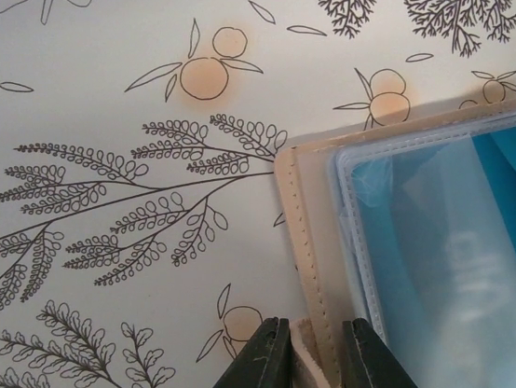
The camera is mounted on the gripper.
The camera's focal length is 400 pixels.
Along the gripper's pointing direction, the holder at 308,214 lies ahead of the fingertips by 0.6 inches.
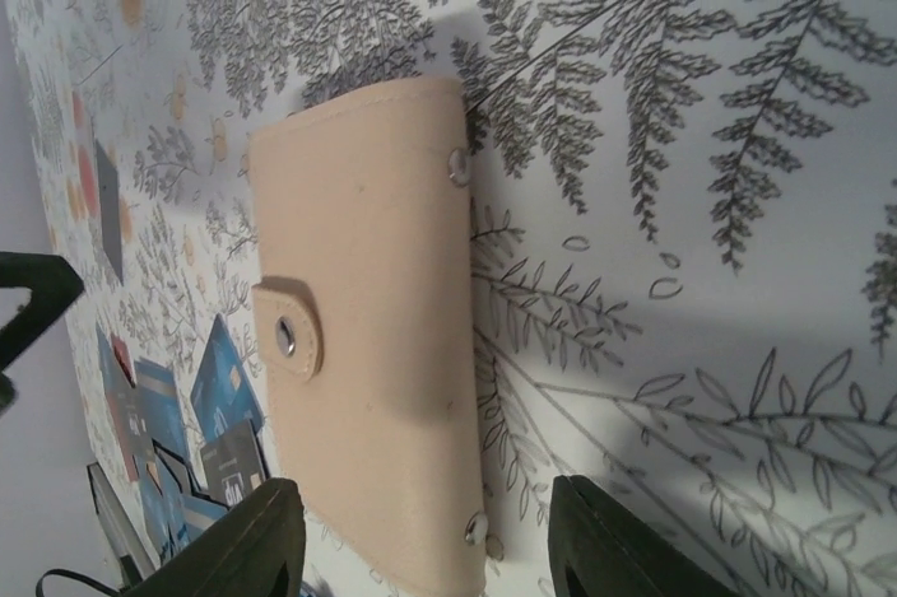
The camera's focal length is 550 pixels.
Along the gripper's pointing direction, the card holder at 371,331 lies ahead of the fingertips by 1.0 inches.
